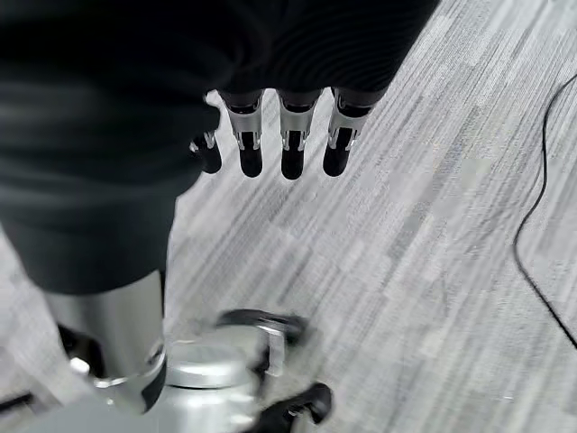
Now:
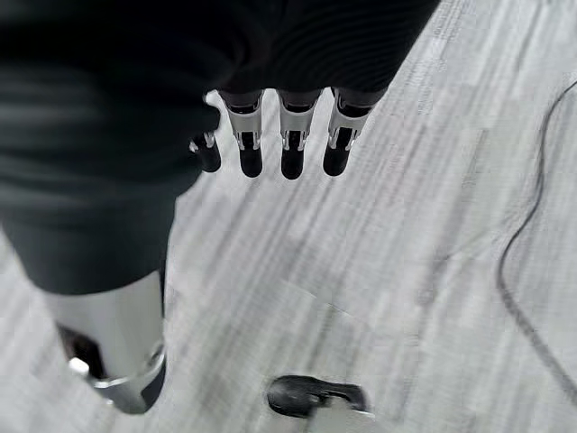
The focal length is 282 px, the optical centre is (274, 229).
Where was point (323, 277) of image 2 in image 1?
[305, 223]
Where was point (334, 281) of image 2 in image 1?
[316, 228]
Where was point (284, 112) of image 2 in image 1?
on the gripper
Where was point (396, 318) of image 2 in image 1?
[366, 267]
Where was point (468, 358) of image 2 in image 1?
[426, 309]
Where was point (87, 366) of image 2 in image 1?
on the gripper
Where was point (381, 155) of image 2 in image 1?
[376, 117]
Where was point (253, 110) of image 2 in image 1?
on the gripper
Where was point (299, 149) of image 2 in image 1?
on the gripper
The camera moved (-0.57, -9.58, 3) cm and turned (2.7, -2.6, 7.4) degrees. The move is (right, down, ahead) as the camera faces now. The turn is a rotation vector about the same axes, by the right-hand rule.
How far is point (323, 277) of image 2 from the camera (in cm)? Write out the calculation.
Match in image 1: (305, 223)
Lens distortion: small
With the camera's turn undone = (305, 223) rotated by (-2.7, 2.6, -7.4) degrees = (318, 231)
Disparity in y = 231 − 277 = -46 px
Pixels from centre = 231 − 229 = 2 px
Depth = (focal length × move down − pixels from centre × move ahead) / disparity = (282 × (-9.58) − 2 × 3) / (-46) = (-2701.56 − 6) / (-46) = -2707.56 / (-46) = 58.9 cm
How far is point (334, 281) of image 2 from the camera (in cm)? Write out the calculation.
Match in image 1: (316, 228)
Lens distortion: small
With the camera's turn undone = (316, 228) rotated by (-2.7, 2.6, -7.4) degrees = (330, 235)
Disparity in y = 235 − 281 = -46 px
Pixels from centre = 235 − 229 = 6 px
Depth = (focal length × move down − pixels from centre × move ahead) / disparity = (282 × (-9.58) − 6 × 3) / (-46) = (-2701.56 − 18) / (-46) = -2719.56 / (-46) = 59.1 cm
